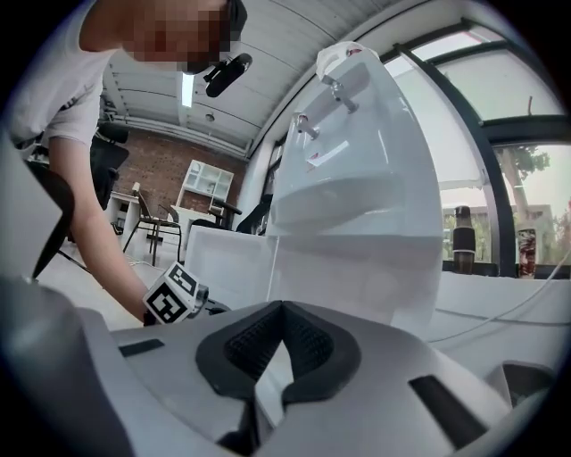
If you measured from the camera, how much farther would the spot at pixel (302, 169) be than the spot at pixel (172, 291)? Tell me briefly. Estimated 14.1 cm.
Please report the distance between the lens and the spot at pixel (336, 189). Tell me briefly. Around 12.6 cm.
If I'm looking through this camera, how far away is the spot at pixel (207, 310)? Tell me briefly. About 21.1 cm from the camera.
